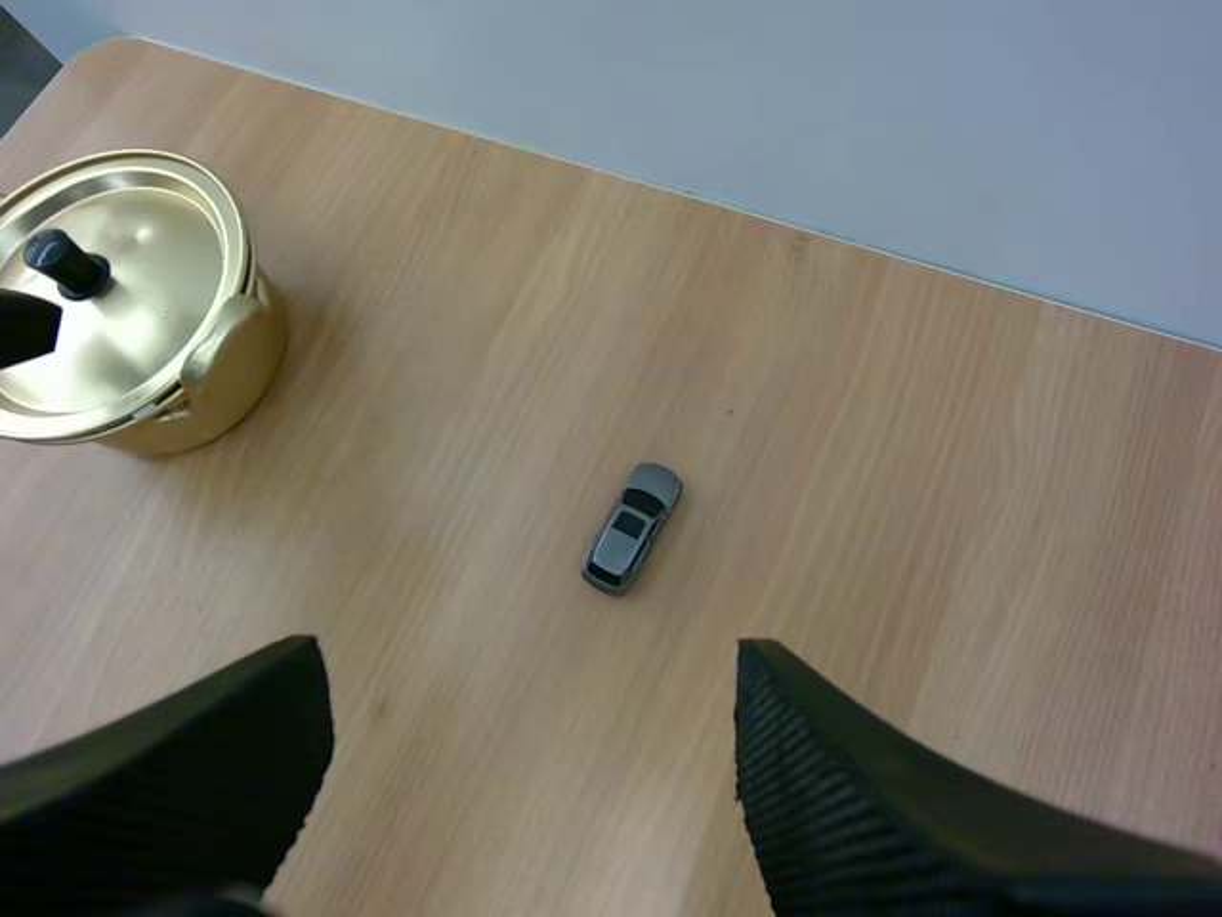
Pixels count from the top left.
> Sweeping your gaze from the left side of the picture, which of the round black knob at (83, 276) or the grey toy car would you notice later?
the grey toy car
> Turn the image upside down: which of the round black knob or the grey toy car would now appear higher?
the grey toy car
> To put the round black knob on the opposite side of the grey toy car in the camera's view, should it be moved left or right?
right
